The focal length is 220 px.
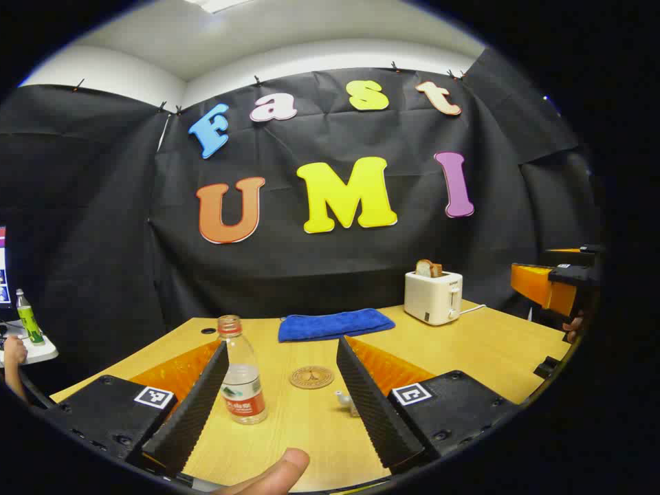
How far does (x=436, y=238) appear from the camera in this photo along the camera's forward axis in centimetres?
74.1

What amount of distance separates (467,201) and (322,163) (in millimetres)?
574

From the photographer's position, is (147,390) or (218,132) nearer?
(147,390)

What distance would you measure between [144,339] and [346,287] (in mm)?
841

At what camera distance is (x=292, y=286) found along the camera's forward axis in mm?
726

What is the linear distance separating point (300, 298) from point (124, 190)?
885mm

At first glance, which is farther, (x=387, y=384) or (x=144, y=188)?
(x=144, y=188)

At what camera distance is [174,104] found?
779 mm

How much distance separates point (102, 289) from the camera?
0.446 metres

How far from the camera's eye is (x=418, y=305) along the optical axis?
627 millimetres

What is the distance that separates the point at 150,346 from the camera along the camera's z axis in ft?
1.256

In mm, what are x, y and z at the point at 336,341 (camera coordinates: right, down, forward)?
(27, 278, 525)

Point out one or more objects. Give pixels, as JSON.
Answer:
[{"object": "wooden table", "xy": [485, 344]}]

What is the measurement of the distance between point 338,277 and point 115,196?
0.957 meters

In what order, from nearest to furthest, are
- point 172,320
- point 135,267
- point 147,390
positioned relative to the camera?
1. point 147,390
2. point 135,267
3. point 172,320

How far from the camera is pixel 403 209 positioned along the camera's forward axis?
75.2cm

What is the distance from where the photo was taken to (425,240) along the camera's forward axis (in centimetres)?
74.2

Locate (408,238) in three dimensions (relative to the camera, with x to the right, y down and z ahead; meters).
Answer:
(0.281, -0.034, 0.738)
